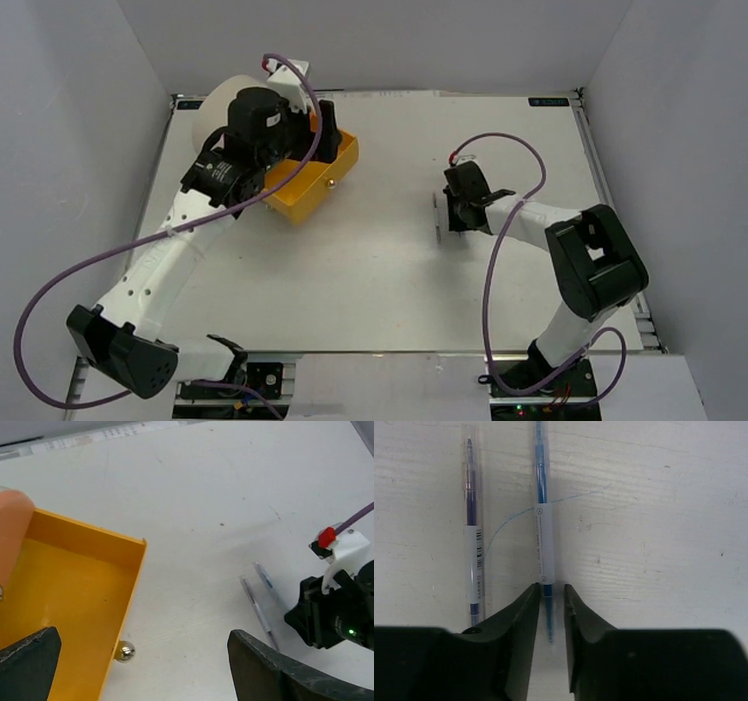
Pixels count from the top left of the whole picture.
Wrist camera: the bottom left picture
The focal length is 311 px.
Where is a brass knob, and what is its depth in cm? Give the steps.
Pixel: (125, 652)
Edge pixels: (124, 640), (124, 660)
Size in the image = 660 − 640 = 20 px
Physical size ≈ 2.1 cm
Depth = focal length × physical size ÷ size in the image = 311 × 2.1 ÷ 20 = 32.7 cm
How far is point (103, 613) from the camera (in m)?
0.366
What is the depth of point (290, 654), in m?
0.489
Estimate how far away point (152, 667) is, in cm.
45.2
